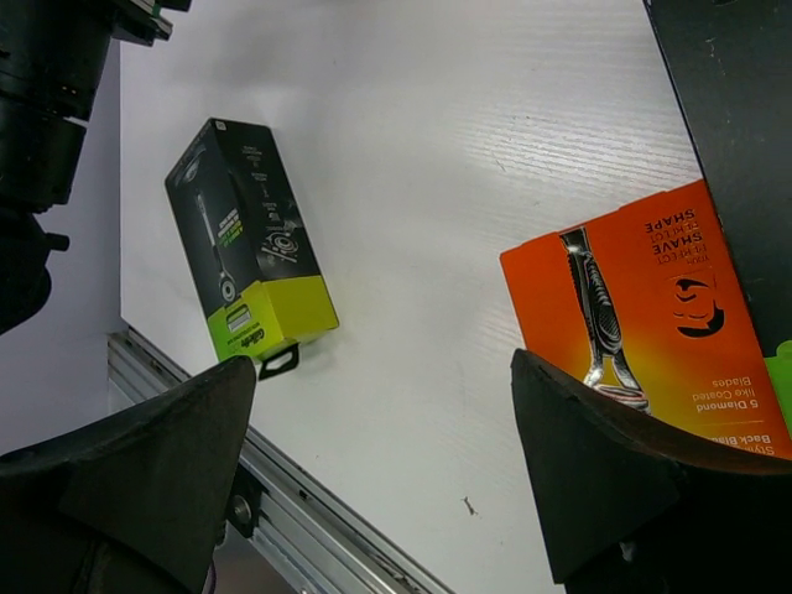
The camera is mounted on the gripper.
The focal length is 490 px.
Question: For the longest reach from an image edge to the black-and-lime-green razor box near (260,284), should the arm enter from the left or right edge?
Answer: right

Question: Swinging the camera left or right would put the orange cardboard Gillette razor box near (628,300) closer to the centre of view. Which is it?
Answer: right

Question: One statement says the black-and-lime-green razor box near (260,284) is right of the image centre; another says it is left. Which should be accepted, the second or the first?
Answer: the second

